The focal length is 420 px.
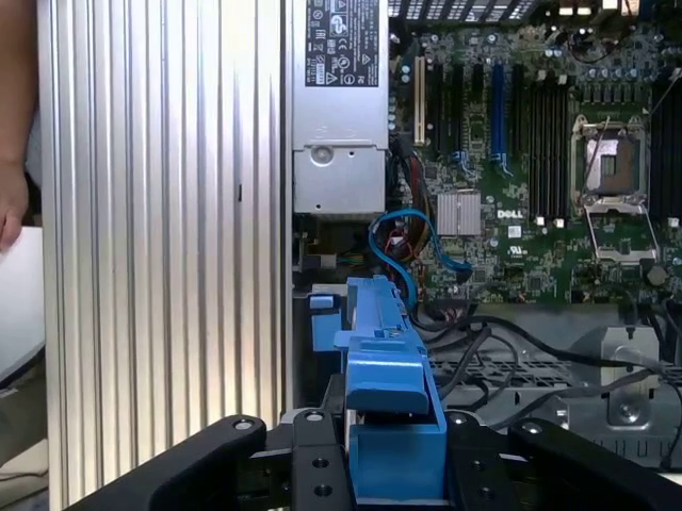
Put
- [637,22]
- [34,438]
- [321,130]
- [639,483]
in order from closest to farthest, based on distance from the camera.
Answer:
[639,483] → [321,130] → [637,22] → [34,438]

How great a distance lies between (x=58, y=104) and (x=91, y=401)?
1.056 ft

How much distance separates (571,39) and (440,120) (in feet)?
0.506

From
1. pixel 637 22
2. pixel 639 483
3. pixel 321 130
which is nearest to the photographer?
pixel 639 483

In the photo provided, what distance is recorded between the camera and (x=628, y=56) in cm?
42.5

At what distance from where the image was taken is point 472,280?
1.428 ft

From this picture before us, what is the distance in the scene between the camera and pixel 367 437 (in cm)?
10.0

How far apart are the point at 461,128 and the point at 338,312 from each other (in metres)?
0.240

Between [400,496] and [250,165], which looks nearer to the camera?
[400,496]

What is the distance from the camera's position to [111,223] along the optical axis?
1.471 ft

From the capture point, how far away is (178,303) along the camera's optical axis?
44.8cm

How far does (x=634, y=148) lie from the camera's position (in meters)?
0.427

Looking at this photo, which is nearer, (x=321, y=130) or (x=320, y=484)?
(x=320, y=484)

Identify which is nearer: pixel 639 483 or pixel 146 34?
pixel 639 483

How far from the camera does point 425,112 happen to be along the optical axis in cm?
42.5

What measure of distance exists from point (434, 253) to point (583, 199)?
162 mm

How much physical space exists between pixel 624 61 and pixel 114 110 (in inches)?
20.97

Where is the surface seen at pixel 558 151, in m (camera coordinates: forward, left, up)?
(0.426, -0.223, 0.112)

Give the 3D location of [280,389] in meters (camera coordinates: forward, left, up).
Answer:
(0.449, 0.063, -0.136)

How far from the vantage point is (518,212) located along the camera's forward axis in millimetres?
430

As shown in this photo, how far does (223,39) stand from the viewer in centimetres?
44.6

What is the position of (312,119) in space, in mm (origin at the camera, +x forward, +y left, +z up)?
(286, 19, 96)

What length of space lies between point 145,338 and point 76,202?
6.44 inches
